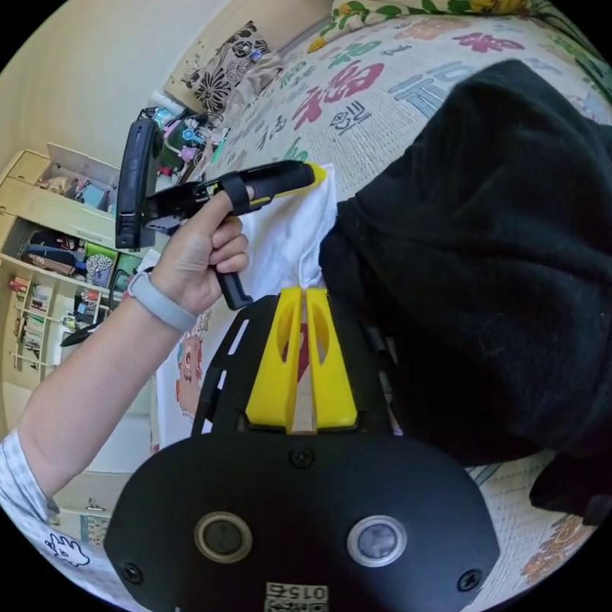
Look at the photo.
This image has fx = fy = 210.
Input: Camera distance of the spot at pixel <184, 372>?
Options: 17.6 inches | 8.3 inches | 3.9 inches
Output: 17.6 inches
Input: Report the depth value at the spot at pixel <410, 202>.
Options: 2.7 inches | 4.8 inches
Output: 4.8 inches
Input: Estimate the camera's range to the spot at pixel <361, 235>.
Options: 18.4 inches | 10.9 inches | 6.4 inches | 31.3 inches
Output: 6.4 inches
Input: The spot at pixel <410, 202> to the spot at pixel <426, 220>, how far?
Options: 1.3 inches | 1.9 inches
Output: 1.3 inches
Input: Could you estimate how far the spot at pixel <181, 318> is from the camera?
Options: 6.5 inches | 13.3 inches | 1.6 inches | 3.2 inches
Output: 6.5 inches
